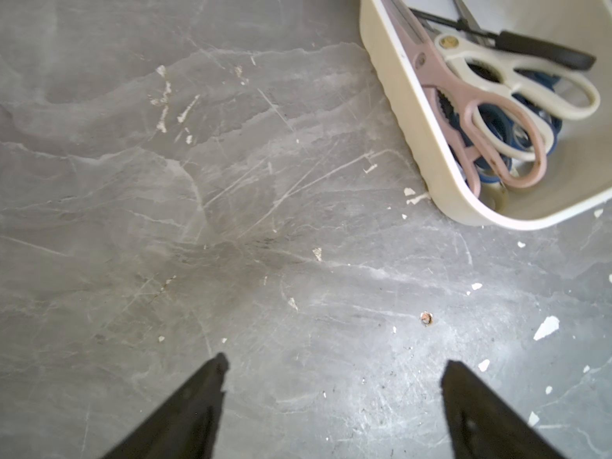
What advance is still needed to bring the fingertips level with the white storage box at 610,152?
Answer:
Roughly 0.135 metres.
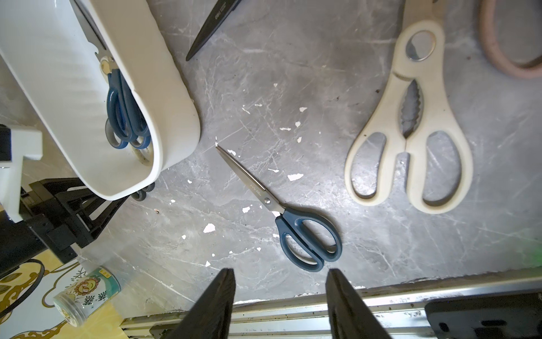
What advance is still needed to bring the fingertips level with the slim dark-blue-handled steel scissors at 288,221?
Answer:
Roughly 0.098 metres.
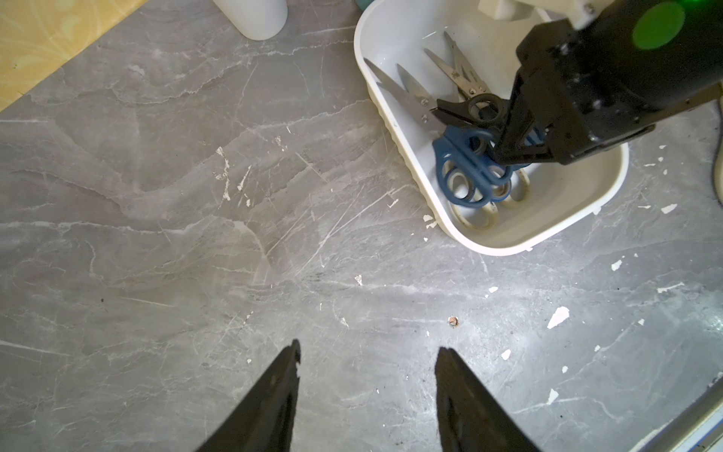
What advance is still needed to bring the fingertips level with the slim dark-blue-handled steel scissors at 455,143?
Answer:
Roughly 0.182 metres.
